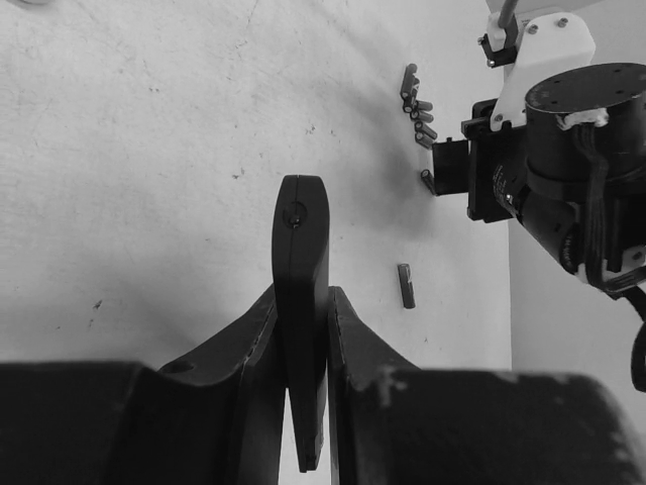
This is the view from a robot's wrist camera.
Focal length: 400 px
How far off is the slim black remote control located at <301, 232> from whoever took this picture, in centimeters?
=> Around 9cm.
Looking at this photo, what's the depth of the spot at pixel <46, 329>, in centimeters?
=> Around 14cm.
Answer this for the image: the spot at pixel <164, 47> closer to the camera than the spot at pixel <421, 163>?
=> Yes.
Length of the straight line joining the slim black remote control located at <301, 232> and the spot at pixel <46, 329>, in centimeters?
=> Around 11cm.
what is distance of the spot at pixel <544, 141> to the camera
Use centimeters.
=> Around 21cm.
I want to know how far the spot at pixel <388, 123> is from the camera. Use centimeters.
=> Around 38cm.
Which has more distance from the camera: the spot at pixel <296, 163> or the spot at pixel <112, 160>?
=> The spot at pixel <296, 163>.
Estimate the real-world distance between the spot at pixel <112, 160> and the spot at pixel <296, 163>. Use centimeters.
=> Around 12cm.
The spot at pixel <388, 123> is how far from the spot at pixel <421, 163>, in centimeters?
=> Around 8cm.
